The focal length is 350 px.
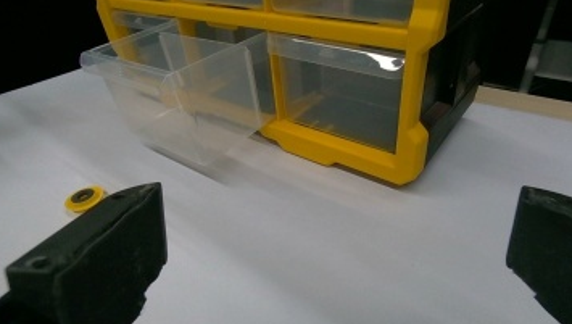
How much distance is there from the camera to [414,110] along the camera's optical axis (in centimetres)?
23.1

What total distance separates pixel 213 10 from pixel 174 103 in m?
0.11

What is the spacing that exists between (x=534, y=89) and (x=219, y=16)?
158.4 centimetres

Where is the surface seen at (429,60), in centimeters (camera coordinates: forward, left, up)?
(22.0, -9.1, 6.5)

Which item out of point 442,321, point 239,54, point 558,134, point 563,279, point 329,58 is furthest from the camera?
point 558,134

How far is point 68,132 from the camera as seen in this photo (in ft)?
1.32

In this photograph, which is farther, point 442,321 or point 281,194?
point 281,194

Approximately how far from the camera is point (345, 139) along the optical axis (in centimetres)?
29.2

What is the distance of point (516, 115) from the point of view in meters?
0.33

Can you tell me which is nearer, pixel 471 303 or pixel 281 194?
pixel 471 303

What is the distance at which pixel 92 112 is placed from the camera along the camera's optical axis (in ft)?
1.45

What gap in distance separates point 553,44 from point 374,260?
1676 millimetres

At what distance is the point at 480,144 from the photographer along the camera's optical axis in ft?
0.99

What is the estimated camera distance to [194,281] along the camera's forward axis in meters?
0.22

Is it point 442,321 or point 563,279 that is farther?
point 442,321

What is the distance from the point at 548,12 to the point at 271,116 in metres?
1.58

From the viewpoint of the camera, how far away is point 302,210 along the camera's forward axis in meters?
0.26

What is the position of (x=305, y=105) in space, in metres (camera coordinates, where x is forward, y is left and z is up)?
(0.302, -0.017, 0.048)

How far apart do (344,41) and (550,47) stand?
160.2cm

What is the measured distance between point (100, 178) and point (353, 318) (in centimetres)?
25.6

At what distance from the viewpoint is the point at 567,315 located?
6.4 centimetres

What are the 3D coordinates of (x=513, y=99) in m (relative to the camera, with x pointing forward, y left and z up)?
(0.363, -0.243, 0.067)

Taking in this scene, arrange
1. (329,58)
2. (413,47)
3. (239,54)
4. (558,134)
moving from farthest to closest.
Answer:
1. (558,134)
2. (239,54)
3. (329,58)
4. (413,47)
